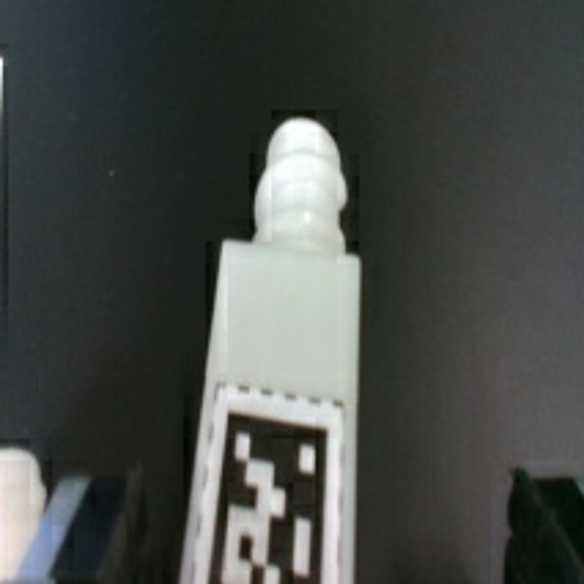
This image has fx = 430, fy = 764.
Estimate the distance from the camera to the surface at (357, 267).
3.6 inches.
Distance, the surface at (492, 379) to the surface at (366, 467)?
1.4 inches.
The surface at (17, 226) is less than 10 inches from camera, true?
Yes.
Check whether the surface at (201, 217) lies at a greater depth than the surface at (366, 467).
Yes.
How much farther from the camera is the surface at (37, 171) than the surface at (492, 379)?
1.2 inches.
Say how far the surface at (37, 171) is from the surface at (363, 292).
4.2 inches.
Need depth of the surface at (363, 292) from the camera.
4.8 inches.
